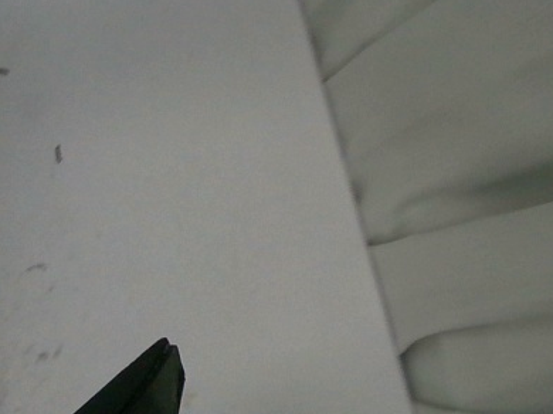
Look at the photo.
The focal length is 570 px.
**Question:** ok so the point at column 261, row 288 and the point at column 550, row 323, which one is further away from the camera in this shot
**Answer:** The point at column 261, row 288.

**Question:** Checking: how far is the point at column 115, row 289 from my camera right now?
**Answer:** 0.338 m.

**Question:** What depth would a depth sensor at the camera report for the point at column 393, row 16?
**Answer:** 0.400 m.

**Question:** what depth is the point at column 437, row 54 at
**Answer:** 0.352 m.

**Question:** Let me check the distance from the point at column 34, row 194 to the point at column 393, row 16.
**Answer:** 0.263 m.

